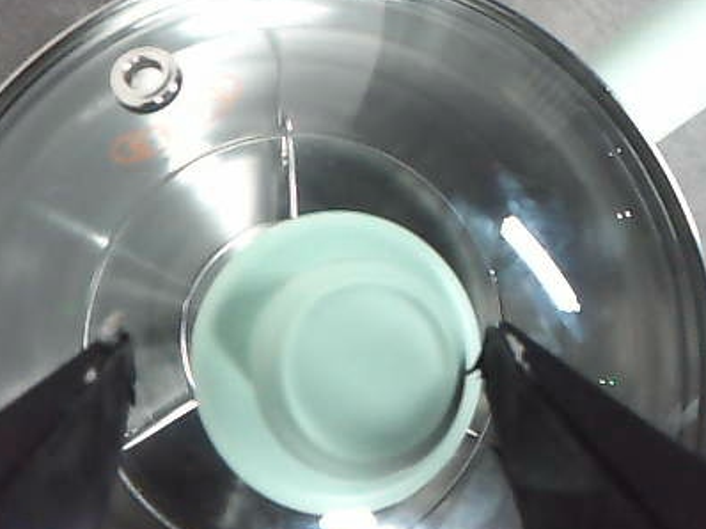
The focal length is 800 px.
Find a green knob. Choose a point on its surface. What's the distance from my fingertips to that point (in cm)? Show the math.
Where the fingertips would meet: at (319, 352), depth ~ 12.3 cm
Green knob: at (343, 350), depth ~ 11.2 cm
Forward = object depth - fingertip depth = 11.2 - 12.3 = -1.1 cm
Right of the fingertips ~ 0.3 cm
Down from the fingertips ~ -0.3 cm
Straight-line distance = sqrt(forward**2 + right**2 + down**2) = sqrt((-1.1)**2 + 0.3**2 + (-0.3)**2) = 1.2 cm
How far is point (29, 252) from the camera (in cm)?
16.1
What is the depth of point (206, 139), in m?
0.170
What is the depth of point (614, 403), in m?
0.095
